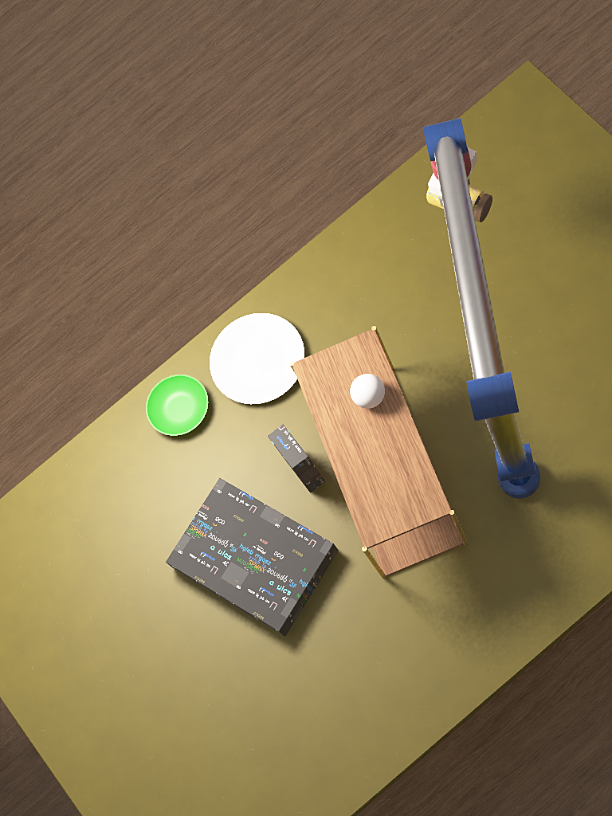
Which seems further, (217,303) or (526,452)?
(217,303)

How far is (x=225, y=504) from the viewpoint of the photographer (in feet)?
10.19

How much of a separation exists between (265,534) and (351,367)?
1.283 ft

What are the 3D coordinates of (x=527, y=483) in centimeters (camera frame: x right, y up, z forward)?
(44.0, -15.0, 300.9)

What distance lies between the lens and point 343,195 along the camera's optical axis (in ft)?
14.25

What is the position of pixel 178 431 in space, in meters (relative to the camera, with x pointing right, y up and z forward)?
(-0.272, -0.050, 3.230)

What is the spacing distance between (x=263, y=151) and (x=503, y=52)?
75.3 centimetres

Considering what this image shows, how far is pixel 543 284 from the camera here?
3.18 meters

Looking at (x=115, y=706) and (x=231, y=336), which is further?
(x=231, y=336)

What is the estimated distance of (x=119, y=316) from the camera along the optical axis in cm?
436.7

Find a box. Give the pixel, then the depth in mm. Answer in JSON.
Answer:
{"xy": [296, 458], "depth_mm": 2981}

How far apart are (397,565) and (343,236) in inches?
29.78

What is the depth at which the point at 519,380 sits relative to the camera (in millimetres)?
3122

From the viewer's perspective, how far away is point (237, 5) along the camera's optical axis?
464.4 cm

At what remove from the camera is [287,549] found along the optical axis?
9.992ft

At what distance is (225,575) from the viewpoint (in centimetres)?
305.4

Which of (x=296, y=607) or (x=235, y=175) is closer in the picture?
(x=296, y=607)

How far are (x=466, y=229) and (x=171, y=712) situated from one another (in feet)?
3.87

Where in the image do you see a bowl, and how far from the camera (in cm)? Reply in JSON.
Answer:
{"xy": [177, 405], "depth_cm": 326.3}
